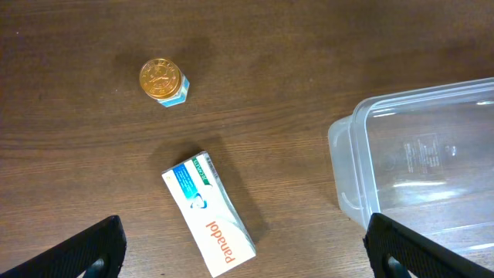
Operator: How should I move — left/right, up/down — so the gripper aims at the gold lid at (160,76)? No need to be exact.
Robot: left 84 mm, then up 21 mm
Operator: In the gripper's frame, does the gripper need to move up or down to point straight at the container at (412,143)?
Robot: down
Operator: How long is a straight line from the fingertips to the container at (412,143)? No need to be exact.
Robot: 285 mm
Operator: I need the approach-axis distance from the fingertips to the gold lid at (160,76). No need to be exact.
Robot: 172 mm
